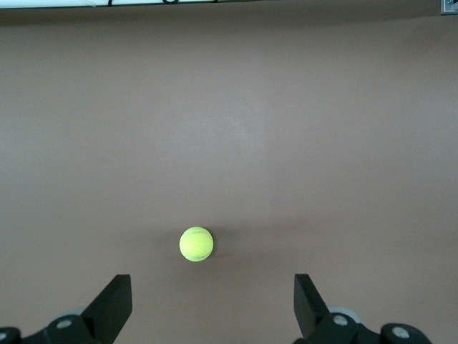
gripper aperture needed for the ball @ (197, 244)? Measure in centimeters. I'd say 6.5cm.
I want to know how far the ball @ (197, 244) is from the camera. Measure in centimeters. Estimated at 51.5cm.
